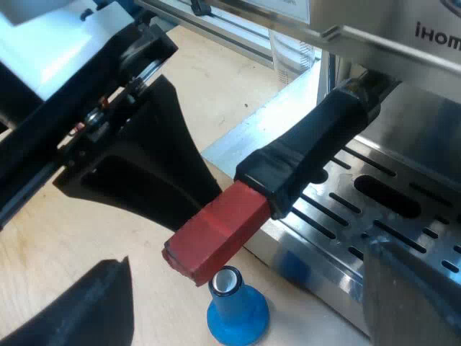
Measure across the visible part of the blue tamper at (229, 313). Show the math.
True span ≈ 4.8 cm
Endpoints: (211, 332), (254, 288)
Span in pixels = √((254 - 211)² + (332 - 288)²) = 62 px
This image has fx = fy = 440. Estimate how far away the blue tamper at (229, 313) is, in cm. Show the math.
Depth = focal length × true span / span in pixels = 440 × 4.8 / 62 = 34.1 cm
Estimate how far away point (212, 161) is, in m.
0.414
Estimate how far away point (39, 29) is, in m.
0.158
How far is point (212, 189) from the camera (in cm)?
19.8
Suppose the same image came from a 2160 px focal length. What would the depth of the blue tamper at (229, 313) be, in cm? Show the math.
Depth = focal length × true span / span in pixels = 2160 × 4.8 / 62 = 167.2 cm
